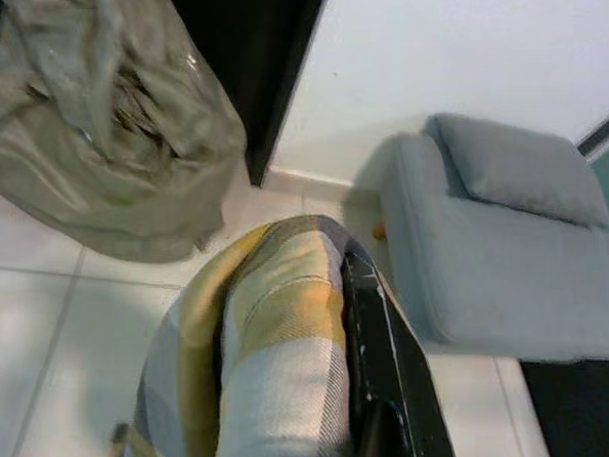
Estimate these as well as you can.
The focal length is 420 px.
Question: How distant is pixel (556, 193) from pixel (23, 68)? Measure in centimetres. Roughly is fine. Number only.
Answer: 110

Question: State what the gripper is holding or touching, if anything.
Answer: The gripper appears to be touching a plaid cloth in yellow, white and grey.

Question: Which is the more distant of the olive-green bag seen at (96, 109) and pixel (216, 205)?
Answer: pixel (216, 205)

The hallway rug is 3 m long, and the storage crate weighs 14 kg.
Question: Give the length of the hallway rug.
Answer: 3 m

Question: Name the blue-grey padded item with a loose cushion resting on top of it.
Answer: It is an upholstered seat, like a sofa or daybed.

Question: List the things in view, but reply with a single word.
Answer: Furnishings

